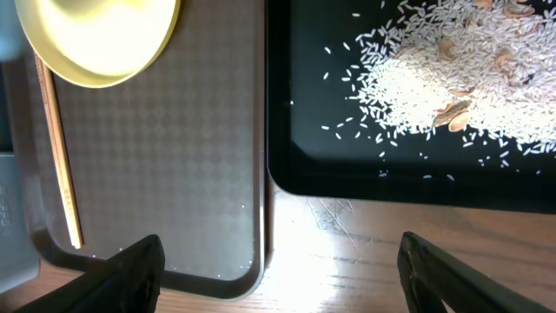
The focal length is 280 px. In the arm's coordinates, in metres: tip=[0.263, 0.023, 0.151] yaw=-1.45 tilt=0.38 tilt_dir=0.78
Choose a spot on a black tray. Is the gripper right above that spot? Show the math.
Black tray: at (323, 166)
Where the gripper would land: (320, 172)
Offset right in the picture ≈ 0.004 m
Offset up in the picture ≈ 0.005 m
Picture right, in the arm's axes = (cos(yaw), sin(yaw)) = (cos(-1.45), sin(-1.45)) = (0.121, -0.993)
Picture up, in the arm's axes = (-sin(yaw), cos(yaw)) = (0.993, 0.121)
Move = offset right × picture right + offset up × picture up = 0.004 × (0.121, -0.993) + 0.005 × (0.993, 0.121) = (0.005, -0.003) m
Goal = tip + move = (0.263, 0.023) + (0.005, -0.003) = (0.268, 0.020) m
Distance to move = √(0.005² + (-0.003)²) = 0.006 m
Lined up (within 0.02 m)? 0.006 < 0.02, so yes
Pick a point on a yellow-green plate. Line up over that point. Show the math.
Yellow-green plate: at (97, 38)
Where the gripper would land: (320, 172)
Offset right in the picture ≈ -0.227 m
Offset up in the picture ≈ 0.126 m
Picture right, in the arm's axes = (cos(yaw), sin(yaw)) = (cos(-1.45), sin(-1.45)) = (0.121, -0.993)
Picture up, in the arm's axes = (-sin(yaw), cos(yaw)) = (0.993, 0.121)
Move = offset right × picture right + offset up × picture up = -0.227 × (0.121, -0.993) + 0.126 × (0.993, 0.121) = (0.098, 0.241) m
Goal = tip + move = (0.263, 0.023) + (0.098, 0.241) = (0.361, 0.264) m
Distance to move = √(0.098² + 0.241²) = 0.260 m
Already lined up (within 0.02 m)? 0.260 ≥ 0.02, so no
